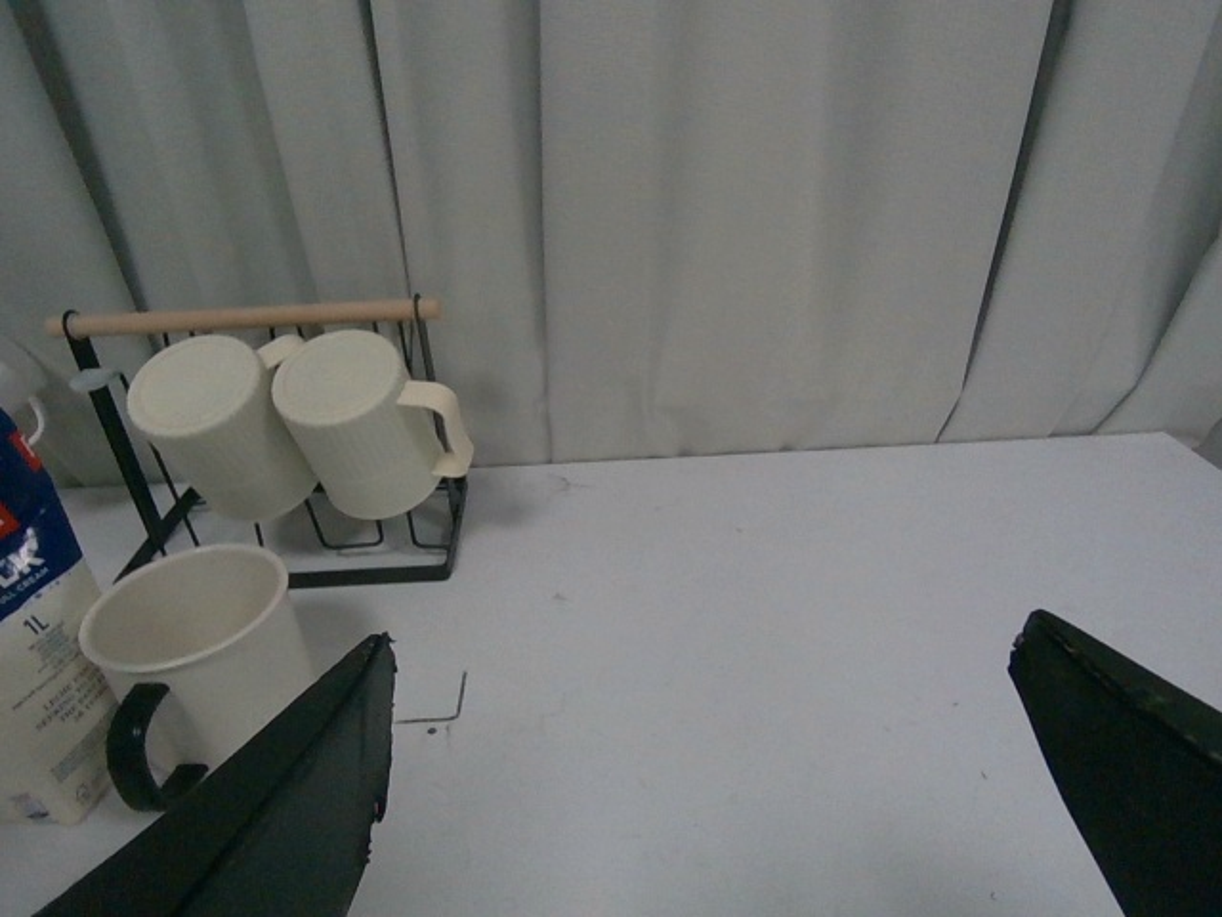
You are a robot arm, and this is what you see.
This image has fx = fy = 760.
[request] What's the minimum gripper opening that fits around the cup at (346, 396)?
1. 9 centimeters
2. 4 centimeters
3. 17 centimeters
4. 2 centimeters
[reply] 1
[request] Work out how far the cup at (346, 396) is from the camera's viewpoint.
1. 24 centimeters
2. 42 centimeters
[reply] 2
